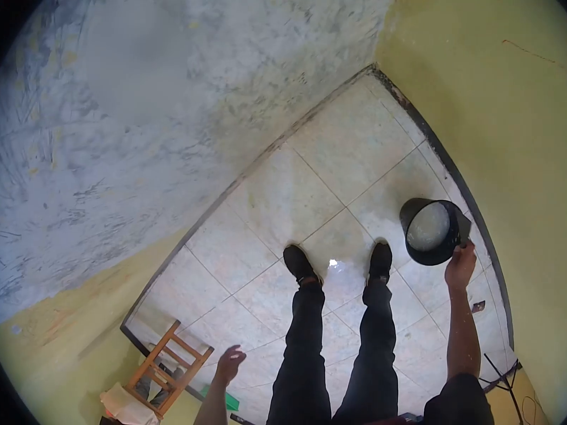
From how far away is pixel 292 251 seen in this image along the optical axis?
94.4 cm

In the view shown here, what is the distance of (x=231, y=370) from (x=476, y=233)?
3.740 feet

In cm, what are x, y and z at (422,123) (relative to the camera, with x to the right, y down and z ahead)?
(52.9, -34.7, 66.2)

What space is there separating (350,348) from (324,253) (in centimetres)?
67.2

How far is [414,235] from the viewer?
2.228ft

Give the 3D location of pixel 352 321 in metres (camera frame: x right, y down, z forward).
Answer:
(0.359, 0.578, 1.005)

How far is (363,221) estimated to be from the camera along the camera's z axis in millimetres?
867

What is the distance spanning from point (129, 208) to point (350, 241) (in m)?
0.82

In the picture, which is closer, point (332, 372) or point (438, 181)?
point (438, 181)

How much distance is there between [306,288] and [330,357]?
2.302 feet

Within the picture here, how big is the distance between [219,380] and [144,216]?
0.47 m

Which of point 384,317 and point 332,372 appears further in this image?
point 332,372

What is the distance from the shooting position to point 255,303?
112.5 centimetres

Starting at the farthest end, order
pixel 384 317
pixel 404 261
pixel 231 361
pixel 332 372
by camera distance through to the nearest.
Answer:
pixel 332 372
pixel 404 261
pixel 384 317
pixel 231 361

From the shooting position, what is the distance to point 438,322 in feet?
2.88

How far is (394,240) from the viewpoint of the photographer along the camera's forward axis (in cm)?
84.3

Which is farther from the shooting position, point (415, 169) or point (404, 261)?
point (404, 261)

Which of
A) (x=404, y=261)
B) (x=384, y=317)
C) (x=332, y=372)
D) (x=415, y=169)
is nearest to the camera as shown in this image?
(x=384, y=317)

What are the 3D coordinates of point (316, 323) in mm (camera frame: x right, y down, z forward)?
(115, 407, 719)

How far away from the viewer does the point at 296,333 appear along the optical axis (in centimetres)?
68.2

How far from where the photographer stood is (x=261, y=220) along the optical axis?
975mm

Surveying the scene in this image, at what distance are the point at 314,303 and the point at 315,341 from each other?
16.5 cm

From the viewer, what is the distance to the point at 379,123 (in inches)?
29.30
